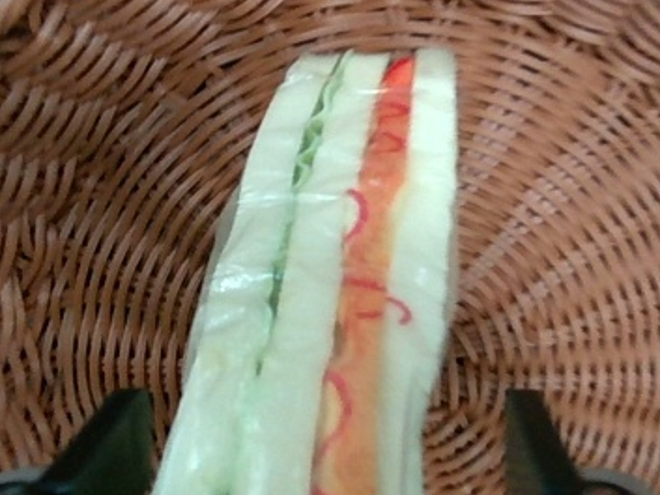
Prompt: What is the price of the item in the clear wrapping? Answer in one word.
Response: Unknown

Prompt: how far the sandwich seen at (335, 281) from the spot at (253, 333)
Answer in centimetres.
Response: About 2.0 centimeters

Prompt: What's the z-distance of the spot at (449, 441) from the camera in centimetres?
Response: About 23.2 centimeters

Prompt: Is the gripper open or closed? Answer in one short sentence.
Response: The gripper is open.

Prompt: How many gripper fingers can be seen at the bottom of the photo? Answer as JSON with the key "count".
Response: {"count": 2}

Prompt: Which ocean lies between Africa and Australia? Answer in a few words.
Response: The Indian Ocean

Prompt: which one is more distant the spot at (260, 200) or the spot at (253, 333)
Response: The spot at (260, 200)

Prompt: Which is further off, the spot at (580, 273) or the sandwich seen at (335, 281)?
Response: The spot at (580, 273)

